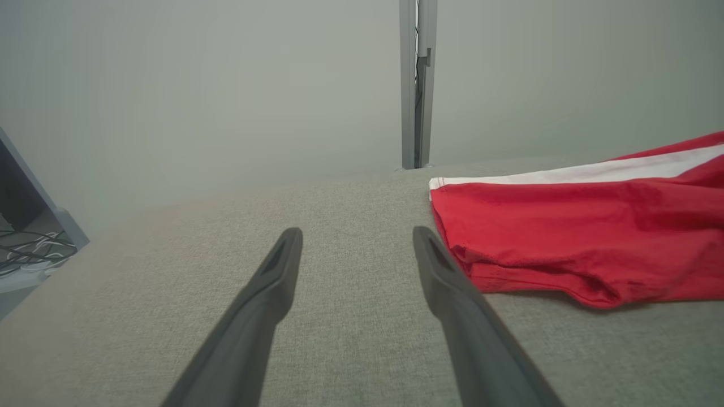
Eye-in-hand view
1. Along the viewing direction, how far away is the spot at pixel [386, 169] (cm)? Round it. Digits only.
71
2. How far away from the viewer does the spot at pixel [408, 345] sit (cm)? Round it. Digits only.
17
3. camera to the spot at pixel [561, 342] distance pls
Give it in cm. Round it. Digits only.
17
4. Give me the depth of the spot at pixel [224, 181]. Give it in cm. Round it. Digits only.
71
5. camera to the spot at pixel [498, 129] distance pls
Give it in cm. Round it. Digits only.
67
